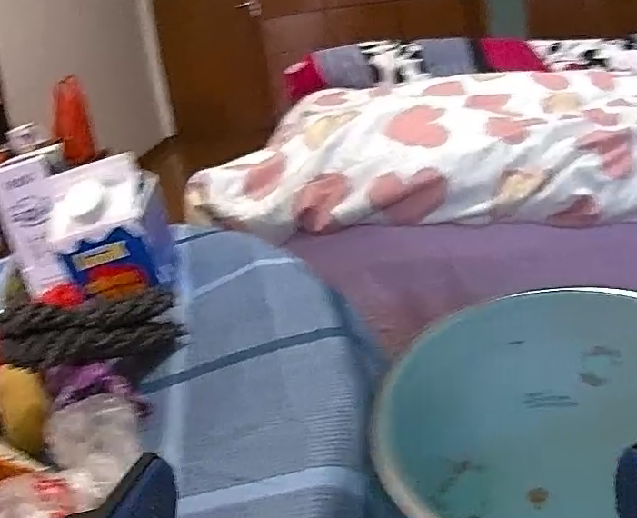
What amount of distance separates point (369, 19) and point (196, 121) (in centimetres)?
157.1

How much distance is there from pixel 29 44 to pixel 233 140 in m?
1.761

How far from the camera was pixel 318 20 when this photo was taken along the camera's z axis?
10.459 feet

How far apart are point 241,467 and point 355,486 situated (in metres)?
0.051

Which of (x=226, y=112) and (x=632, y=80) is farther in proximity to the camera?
(x=226, y=112)

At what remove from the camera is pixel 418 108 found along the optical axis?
903 mm

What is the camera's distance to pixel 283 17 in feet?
10.527

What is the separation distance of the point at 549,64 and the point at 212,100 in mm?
2912

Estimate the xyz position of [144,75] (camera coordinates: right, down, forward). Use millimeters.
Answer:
(-1298, -1340, 3837)

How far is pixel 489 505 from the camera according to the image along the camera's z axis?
0.386m

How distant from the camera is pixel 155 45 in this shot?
3873 mm

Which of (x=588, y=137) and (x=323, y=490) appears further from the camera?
(x=588, y=137)

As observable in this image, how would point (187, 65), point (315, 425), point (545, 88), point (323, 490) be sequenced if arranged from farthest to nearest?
point (187, 65)
point (545, 88)
point (315, 425)
point (323, 490)

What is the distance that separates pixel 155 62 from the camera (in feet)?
12.849

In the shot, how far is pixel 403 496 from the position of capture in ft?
0.710

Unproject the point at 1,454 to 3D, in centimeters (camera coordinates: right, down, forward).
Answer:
(-15.5, 8.9, 22.7)

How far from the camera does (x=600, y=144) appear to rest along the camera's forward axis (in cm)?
75.7
